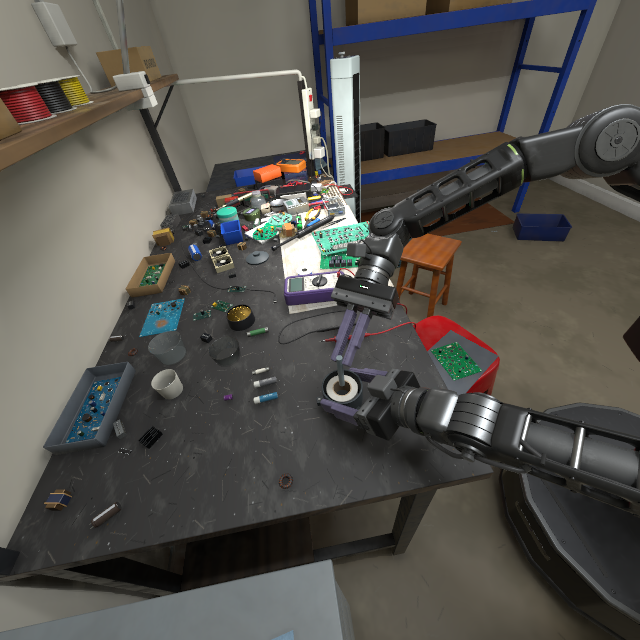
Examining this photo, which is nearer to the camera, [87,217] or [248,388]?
[248,388]

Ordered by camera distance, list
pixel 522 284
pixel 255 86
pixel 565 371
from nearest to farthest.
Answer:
pixel 565 371, pixel 522 284, pixel 255 86

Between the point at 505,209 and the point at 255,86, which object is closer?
the point at 255,86

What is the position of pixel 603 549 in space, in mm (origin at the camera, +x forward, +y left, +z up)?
(746, -705, -571)

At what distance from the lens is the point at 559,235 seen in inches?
82.87

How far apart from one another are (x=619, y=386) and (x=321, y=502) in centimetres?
154.6

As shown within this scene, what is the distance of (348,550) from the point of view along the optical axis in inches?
34.50

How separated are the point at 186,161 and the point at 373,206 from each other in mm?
1627

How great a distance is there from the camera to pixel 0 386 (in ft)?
1.773

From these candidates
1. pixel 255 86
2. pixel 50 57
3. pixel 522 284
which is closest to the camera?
pixel 50 57

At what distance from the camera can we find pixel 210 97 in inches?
82.55

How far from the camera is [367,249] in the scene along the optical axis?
21.79 inches

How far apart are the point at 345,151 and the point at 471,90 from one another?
1.551 m

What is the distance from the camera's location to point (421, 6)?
162.6cm

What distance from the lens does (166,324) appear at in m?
0.836

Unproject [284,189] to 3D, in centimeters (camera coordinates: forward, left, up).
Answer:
(137.8, 16.3, 59.9)

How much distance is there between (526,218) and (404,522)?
7.939ft

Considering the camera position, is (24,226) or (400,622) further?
(400,622)

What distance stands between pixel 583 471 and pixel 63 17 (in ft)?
5.018

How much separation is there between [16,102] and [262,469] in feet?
2.522

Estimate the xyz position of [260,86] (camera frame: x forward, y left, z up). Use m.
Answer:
(2.099, 0.416, 1.633)

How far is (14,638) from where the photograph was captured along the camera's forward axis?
1.133 ft

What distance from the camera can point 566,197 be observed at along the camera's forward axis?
259.3 centimetres
